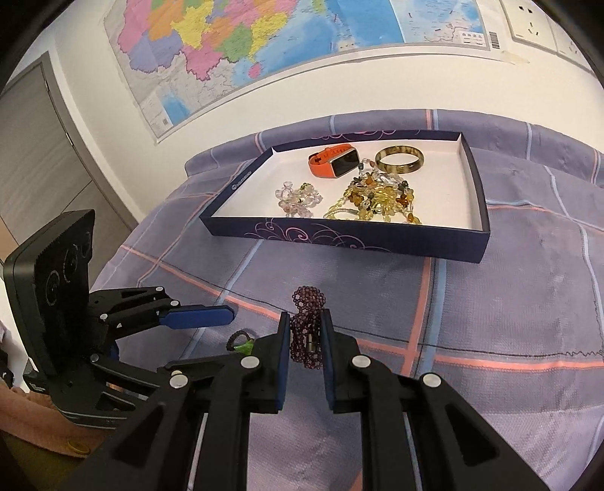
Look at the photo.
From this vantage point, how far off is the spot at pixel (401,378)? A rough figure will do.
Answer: approx. 7 centimeters
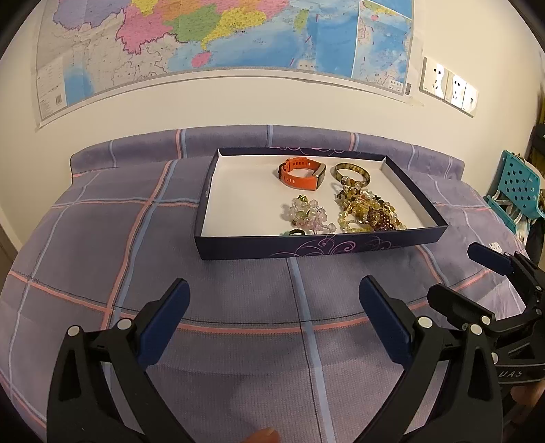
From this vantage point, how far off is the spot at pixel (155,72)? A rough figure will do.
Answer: approx. 27 centimeters
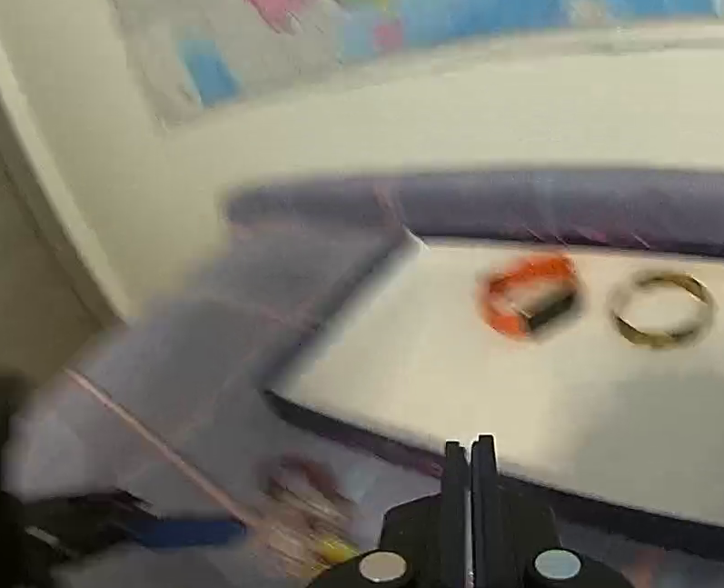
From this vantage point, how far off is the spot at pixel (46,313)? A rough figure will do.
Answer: approx. 138 centimeters
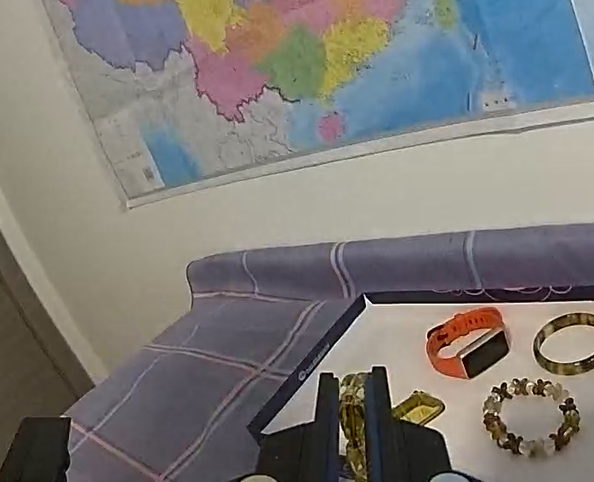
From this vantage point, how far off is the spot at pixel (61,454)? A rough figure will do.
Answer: approx. 21 centimeters
